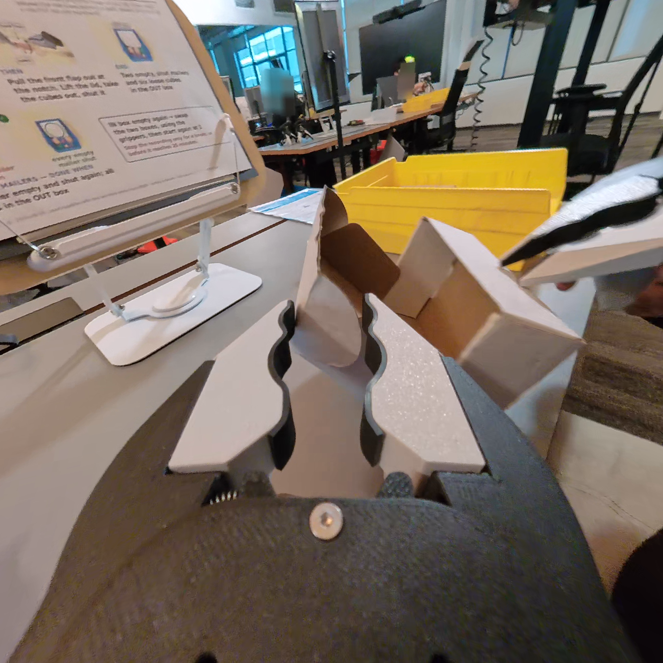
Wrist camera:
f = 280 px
How far away from the viewer does point (37, 82) sit?
0.236 m.

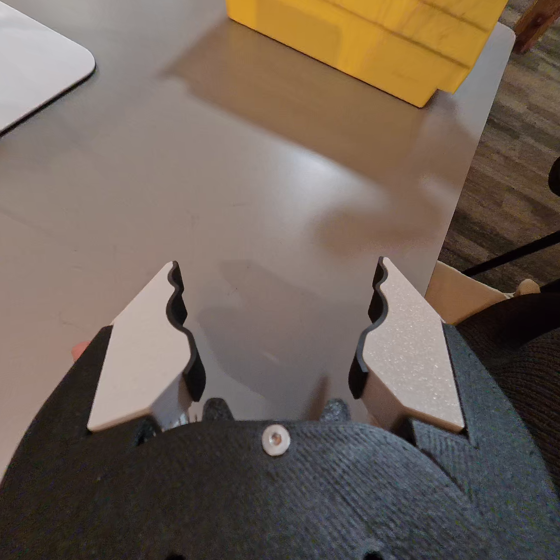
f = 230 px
How far away from the viewer does point (224, 402) sit?
0.061 m.

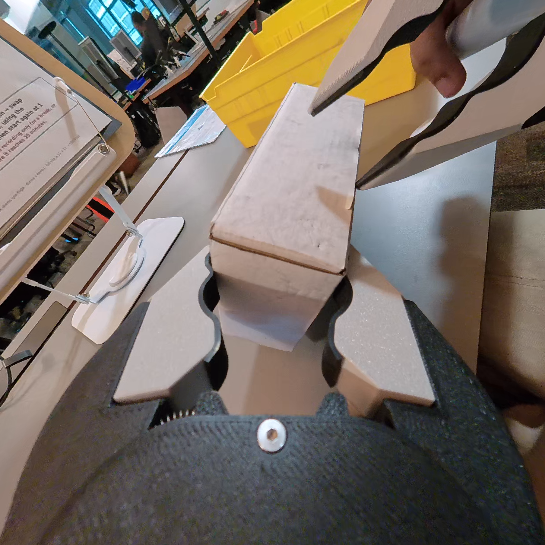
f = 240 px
How far away from the viewer does point (397, 258) sit?
0.187 m.

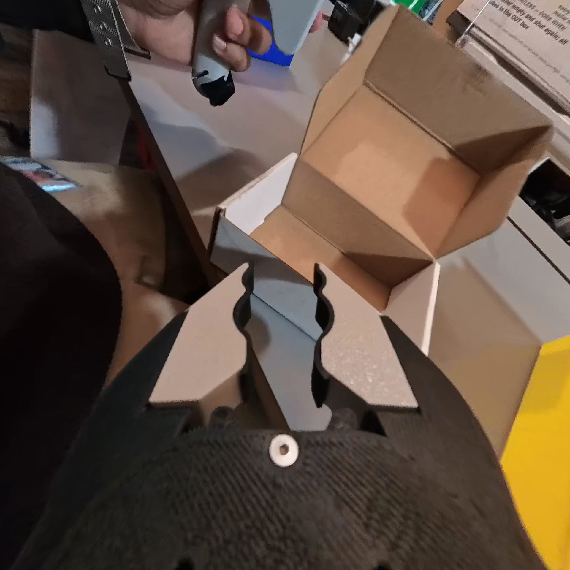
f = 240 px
How far away from the viewer does point (184, 21) sit?
0.190 m.

